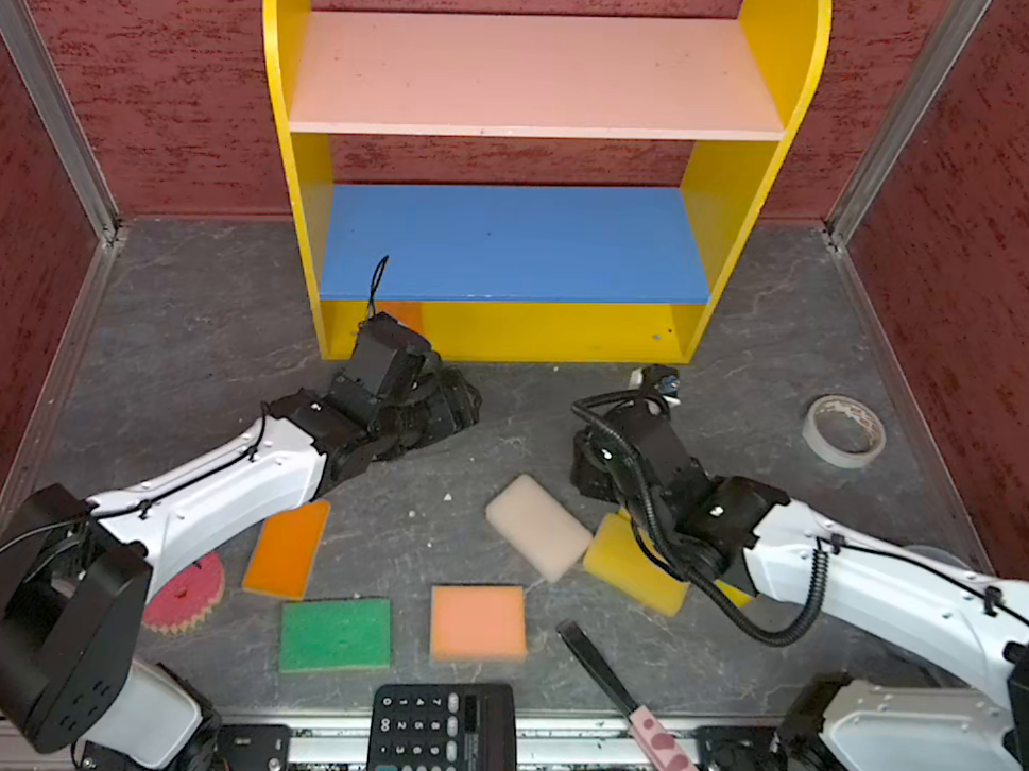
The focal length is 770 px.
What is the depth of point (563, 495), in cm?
94.1
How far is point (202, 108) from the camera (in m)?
1.11
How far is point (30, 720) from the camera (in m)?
0.43
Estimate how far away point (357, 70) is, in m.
0.81
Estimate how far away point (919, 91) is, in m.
1.07
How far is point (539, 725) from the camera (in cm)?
78.4
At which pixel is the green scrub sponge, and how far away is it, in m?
(315, 633), 0.823 m
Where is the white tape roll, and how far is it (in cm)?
(839, 431), 100.1 cm
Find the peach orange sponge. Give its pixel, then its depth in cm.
(464, 622), 82.0 cm
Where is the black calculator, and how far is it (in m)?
(441, 753), 0.743 m
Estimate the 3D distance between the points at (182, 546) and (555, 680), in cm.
49.0
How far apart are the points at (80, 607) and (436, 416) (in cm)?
40.0
